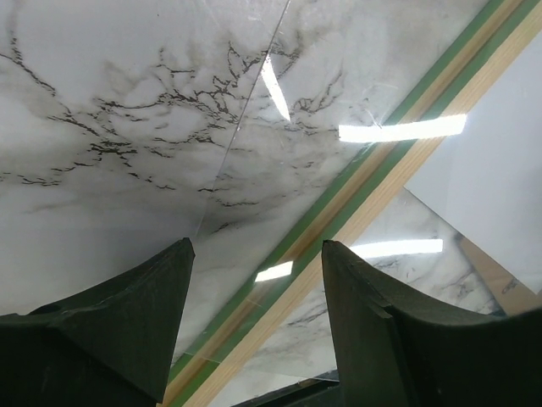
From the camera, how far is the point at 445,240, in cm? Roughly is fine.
Approximately 25cm.
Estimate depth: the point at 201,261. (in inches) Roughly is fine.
Approximately 6in.
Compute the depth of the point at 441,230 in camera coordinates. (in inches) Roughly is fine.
Approximately 9in.
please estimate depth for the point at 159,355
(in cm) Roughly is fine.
Approximately 11cm.
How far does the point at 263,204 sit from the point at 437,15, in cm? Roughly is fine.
Approximately 12cm.
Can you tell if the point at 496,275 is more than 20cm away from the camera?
Yes.
